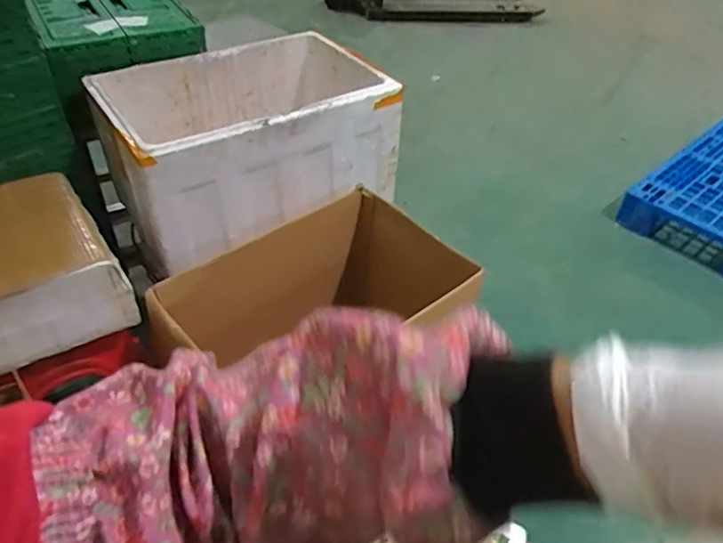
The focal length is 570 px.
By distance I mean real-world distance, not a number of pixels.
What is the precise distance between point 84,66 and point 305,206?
759mm

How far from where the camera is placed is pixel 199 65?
146.6 cm

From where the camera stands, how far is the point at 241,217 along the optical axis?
1357 millimetres

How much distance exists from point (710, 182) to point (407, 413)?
7.672 feet

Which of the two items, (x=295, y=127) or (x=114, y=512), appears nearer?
(x=114, y=512)

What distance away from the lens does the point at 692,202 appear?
6.643ft

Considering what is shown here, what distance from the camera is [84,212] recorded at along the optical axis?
115.8 cm

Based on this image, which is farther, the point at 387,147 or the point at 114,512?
the point at 387,147

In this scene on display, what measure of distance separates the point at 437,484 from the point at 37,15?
69.80 inches

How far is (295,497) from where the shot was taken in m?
0.238

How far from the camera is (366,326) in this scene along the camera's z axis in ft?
0.703

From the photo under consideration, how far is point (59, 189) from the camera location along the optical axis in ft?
3.778

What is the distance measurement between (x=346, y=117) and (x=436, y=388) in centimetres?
121.2

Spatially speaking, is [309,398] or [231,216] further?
[231,216]

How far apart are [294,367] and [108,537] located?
0.325 ft

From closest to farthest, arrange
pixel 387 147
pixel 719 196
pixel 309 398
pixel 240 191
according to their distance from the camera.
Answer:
pixel 309 398
pixel 240 191
pixel 387 147
pixel 719 196

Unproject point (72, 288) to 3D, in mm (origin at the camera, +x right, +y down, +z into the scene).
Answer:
(-526, 31, 1034)

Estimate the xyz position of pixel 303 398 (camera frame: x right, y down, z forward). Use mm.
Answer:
(-23, 51, 230)

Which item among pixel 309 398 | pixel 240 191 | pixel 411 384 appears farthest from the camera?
pixel 240 191

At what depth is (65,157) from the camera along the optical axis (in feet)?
4.502

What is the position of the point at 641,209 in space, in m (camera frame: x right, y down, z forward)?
(0.982, -0.217, 1.992)

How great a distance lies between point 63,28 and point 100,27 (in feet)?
0.392

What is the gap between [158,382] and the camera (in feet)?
0.839
